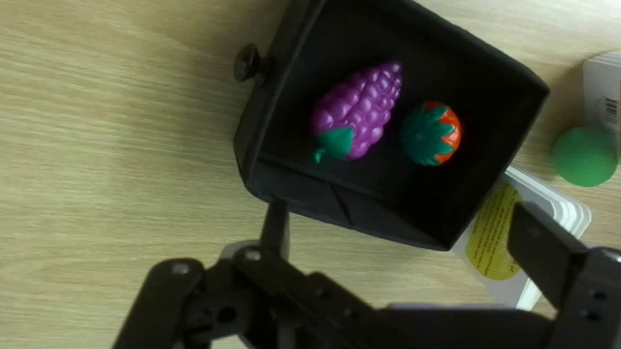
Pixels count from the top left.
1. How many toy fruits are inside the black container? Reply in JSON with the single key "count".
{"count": 2}
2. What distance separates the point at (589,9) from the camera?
about 0.314 m
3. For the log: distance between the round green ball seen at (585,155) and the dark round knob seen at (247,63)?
about 0.291 m
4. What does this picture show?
A black open box holding a purple grape-like toy and a red strawberry-like toy sits on a wood-grain surface, with dark gripper parts in front and a green ball off to the right.
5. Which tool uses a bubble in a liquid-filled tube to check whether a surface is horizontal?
A spirit level
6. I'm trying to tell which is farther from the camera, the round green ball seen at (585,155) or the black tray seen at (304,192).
the round green ball
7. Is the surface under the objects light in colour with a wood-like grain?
Yes, it is.
